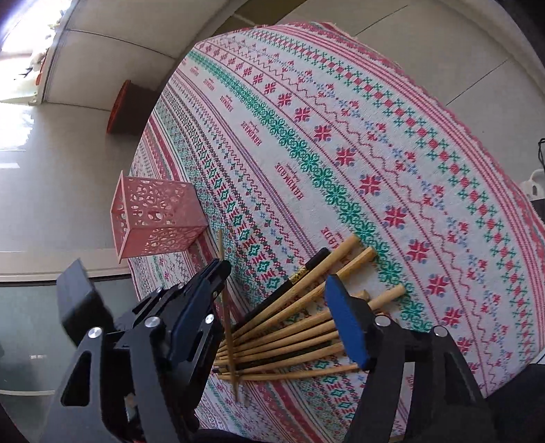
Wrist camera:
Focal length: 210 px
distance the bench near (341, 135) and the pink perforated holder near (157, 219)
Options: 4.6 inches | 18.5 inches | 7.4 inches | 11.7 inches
7.4 inches
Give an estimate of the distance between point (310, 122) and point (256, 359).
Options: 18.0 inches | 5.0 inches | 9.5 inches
9.5 inches
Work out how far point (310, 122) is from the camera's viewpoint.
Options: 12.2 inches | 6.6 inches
6.6 inches
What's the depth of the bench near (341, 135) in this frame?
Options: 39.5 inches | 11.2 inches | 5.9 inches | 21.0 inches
5.9 inches
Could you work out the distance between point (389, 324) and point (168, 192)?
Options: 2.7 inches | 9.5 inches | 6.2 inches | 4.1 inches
9.5 inches
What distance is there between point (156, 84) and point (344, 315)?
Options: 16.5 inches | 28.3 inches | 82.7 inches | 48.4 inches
48.4 inches
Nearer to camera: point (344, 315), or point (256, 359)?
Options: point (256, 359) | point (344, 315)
point (344, 315)
